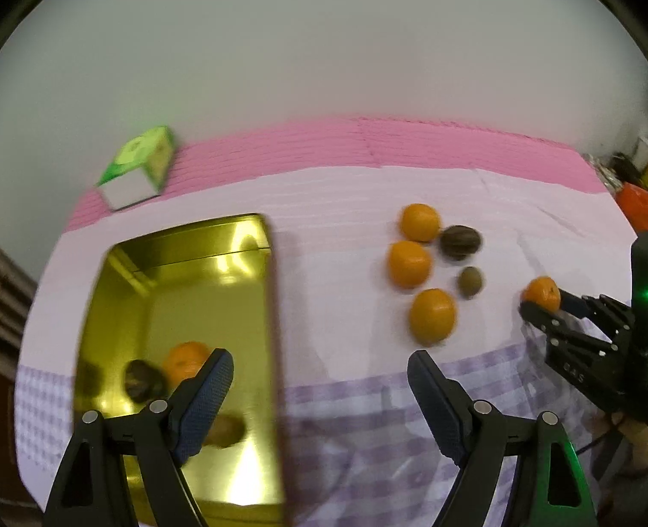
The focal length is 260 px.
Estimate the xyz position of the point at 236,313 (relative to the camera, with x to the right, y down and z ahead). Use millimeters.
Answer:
(-73, 41, 208)

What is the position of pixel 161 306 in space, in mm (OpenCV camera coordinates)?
(-153, 39, 212)

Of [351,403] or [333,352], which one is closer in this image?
[351,403]

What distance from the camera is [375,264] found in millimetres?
232

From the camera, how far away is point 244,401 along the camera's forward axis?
16.7 centimetres

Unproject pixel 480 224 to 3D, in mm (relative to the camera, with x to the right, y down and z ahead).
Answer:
(177, -47, 258)

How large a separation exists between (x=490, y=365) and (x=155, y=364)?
0.282 m

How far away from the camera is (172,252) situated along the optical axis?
226 mm

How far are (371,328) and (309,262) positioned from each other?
8.1cm

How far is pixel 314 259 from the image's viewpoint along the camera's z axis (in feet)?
0.779

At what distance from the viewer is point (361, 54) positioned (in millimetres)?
306

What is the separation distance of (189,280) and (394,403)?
207 mm

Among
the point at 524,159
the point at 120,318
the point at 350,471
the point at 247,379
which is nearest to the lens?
the point at 350,471

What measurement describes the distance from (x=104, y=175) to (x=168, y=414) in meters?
0.387

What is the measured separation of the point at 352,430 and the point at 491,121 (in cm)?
56.0

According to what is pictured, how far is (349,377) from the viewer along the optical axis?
0.578 ft

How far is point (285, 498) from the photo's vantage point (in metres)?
0.125

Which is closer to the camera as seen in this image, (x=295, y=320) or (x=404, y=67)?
(x=295, y=320)

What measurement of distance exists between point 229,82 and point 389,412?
1.499 feet

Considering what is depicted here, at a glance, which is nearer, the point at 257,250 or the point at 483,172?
the point at 257,250

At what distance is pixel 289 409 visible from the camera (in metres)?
0.164

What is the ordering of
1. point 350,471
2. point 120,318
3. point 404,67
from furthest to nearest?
1. point 404,67
2. point 120,318
3. point 350,471

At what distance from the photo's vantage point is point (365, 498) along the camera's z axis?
0.123 metres
